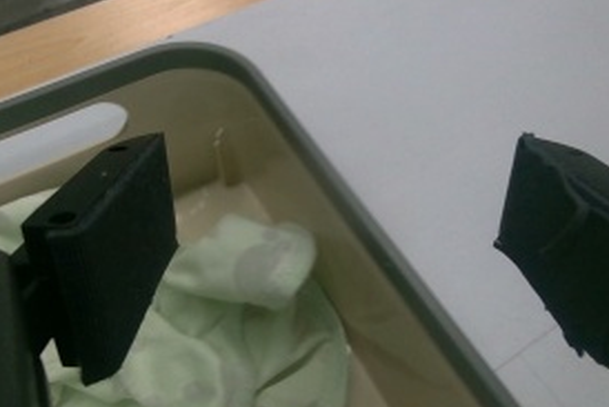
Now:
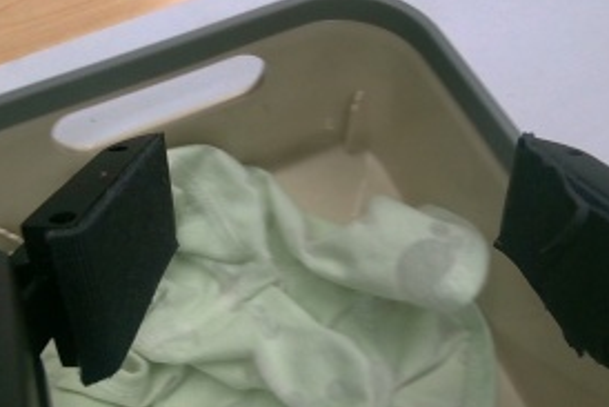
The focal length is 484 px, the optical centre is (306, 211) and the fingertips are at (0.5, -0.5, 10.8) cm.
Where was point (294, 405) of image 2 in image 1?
out of view
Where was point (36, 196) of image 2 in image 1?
out of view
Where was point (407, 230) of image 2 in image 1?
[243, 238]
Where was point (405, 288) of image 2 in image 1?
[241, 288]
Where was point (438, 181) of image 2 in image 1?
[290, 200]
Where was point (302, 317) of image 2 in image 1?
[164, 328]
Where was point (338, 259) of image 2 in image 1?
[190, 271]
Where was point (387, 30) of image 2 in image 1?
[227, 76]
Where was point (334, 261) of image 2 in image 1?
[188, 274]
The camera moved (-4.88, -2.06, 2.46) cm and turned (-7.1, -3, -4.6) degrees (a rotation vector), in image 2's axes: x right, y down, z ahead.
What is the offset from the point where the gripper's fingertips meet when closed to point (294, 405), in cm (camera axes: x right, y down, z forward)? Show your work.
Match in image 1: out of view, so can't triangulate
Estimated depth ≈ 16.7 cm
Right of the camera = (x − centre x) × depth ÷ focal length = (294 − 306) × 16.7 ÷ 484 = -0.4 cm
Down from the camera = (y − centre y) × depth ÷ focal length = (405 − 211) × 16.7 ÷ 484 = 6.7 cm
From the fingertips = (right, down, depth) − fingertips = (-0.4, 6.7, 16.7) − (0.5, -0.5, 10.8) = (-0.9, 7.2, 5.9) cm
Between the fingers? no
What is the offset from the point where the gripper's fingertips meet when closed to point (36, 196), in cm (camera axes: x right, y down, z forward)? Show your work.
Match in image 1: out of view, so can't triangulate
Estimated depth ≈ 19.2 cm
Right of the camera = (x − centre x) × depth ÷ focal length = (36 − 306) × 19.2 ÷ 484 = -10.7 cm
Down from the camera = (y − centre y) × depth ÷ focal length = (196 − 211) × 19.2 ÷ 484 = -0.6 cm
From the fingertips = (right, down, depth) − fingertips = (-10.7, -0.6, 19.2) − (0.5, -0.5, 10.8) = (-11.2, -0.1, 8.4) cm
Between the fingers? no
